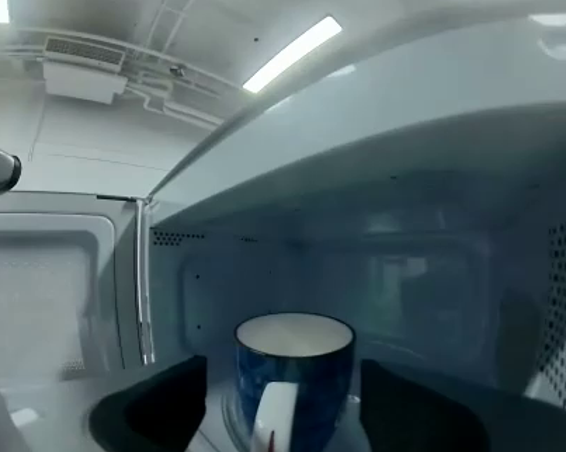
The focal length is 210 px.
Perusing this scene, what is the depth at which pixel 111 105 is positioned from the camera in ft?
7.567

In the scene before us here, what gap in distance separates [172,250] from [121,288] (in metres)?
0.071

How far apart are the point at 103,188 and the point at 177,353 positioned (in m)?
3.011

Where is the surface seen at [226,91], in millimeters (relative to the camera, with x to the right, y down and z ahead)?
(-834, -2062, 2964)

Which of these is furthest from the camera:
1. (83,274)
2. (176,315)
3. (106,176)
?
(106,176)

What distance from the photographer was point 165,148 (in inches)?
111.74

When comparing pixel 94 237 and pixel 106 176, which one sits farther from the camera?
pixel 106 176

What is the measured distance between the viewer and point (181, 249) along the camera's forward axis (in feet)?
0.774

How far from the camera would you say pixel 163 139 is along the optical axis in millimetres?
2836

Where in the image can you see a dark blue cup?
[299, 367]

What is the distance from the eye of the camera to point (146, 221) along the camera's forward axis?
204 mm

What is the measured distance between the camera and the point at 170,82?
2.330 metres

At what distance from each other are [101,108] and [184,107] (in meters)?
1.213

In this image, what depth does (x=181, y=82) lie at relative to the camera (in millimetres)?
2453

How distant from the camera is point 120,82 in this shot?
1871 mm

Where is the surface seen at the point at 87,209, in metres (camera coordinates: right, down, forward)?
(-0.197, -0.022, 0.170)

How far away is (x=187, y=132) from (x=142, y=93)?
993 millimetres
